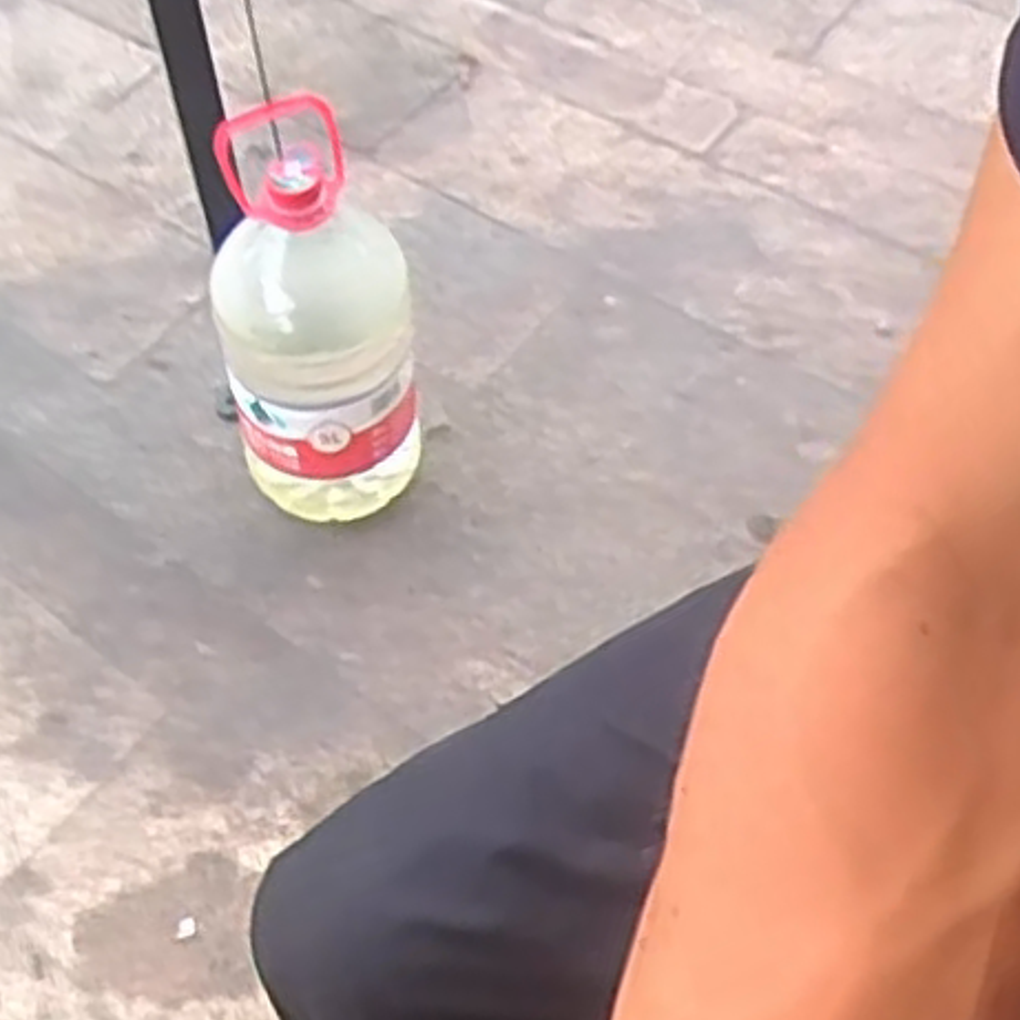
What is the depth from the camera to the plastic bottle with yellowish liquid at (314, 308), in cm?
107.1
